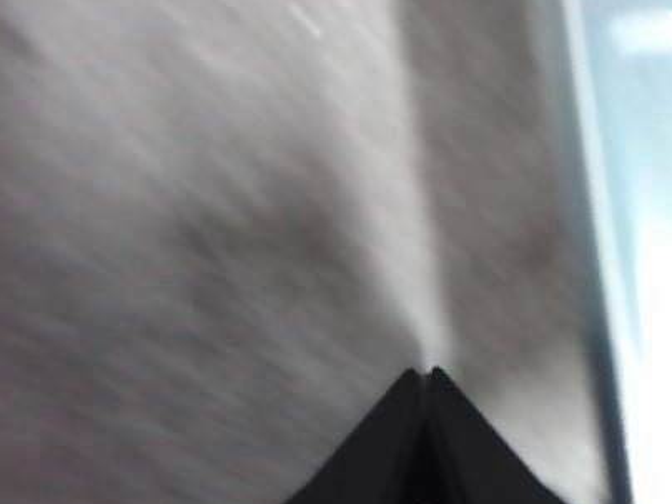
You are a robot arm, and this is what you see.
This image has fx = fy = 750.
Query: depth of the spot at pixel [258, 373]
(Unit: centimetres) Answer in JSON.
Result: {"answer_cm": 11}
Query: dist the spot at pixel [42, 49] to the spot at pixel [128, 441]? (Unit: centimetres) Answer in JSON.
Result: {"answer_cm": 5}
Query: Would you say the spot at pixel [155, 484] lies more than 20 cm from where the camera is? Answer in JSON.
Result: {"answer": false}
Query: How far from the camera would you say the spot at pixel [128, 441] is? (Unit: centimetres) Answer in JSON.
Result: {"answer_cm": 10}
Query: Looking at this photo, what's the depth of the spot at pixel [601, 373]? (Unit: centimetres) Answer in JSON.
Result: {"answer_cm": 10}
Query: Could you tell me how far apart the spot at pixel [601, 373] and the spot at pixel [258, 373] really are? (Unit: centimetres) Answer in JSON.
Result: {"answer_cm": 5}
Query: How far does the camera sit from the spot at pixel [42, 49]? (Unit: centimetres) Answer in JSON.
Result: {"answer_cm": 10}
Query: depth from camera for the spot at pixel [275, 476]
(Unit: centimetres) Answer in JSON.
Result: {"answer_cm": 11}
